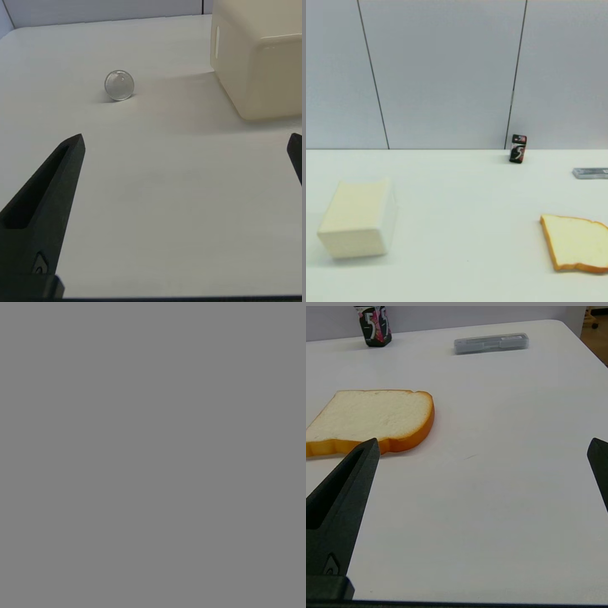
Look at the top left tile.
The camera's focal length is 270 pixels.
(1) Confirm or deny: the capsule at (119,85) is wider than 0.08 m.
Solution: No
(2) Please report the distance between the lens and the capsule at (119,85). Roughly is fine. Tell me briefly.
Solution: Close to 0.33 m.
